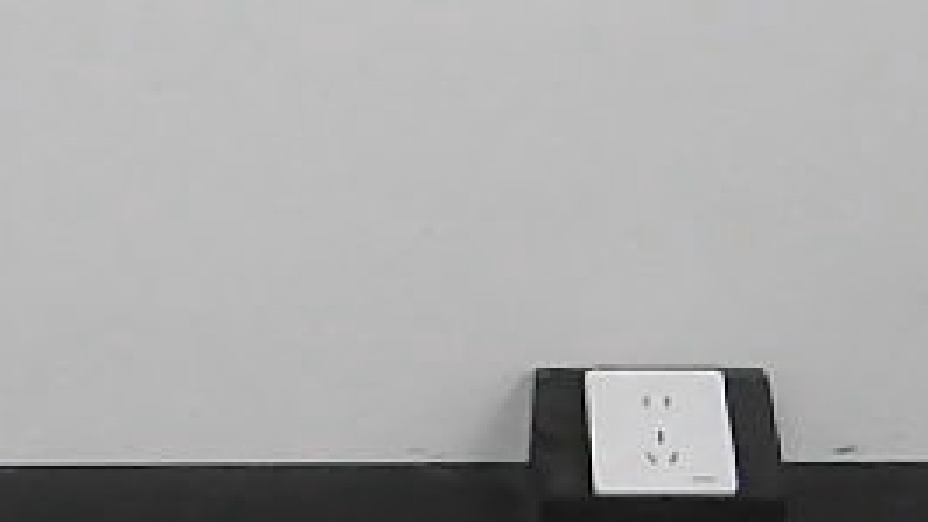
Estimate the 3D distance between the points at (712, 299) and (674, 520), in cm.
14.2
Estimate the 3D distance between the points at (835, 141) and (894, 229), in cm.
6.9
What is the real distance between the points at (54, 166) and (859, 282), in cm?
48.7
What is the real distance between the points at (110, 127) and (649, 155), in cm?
31.4
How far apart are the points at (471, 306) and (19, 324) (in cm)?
27.6
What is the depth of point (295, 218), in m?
1.04
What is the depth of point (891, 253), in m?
1.05
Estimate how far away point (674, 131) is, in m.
1.01
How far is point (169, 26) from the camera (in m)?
0.98
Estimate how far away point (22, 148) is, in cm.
101.3
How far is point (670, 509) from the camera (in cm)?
101.1
